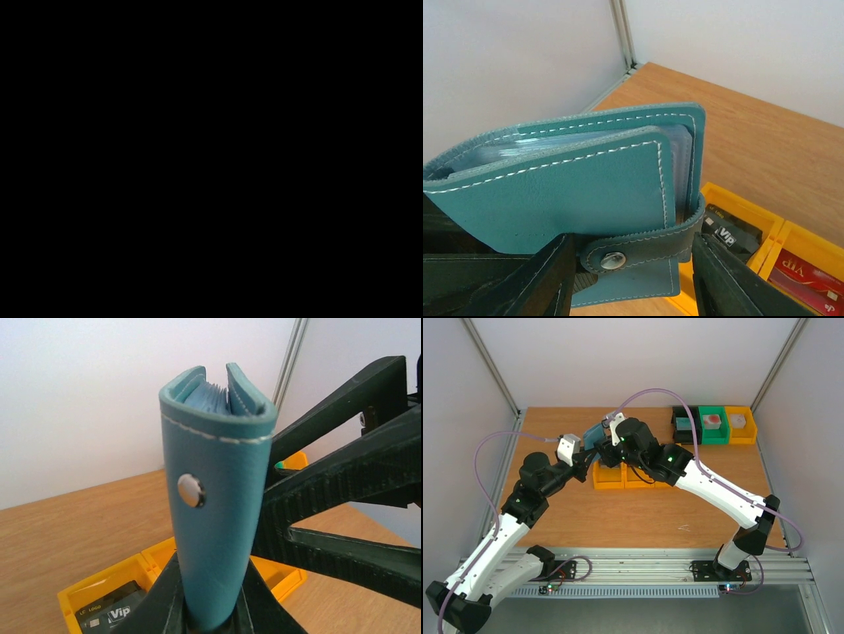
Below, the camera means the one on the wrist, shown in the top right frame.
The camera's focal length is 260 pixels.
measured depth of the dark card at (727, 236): 39.6cm.
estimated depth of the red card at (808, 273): 36.6cm.
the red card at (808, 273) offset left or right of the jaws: Right: 25.0cm.
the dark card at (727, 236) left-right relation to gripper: Right.
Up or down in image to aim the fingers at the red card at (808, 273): Down.
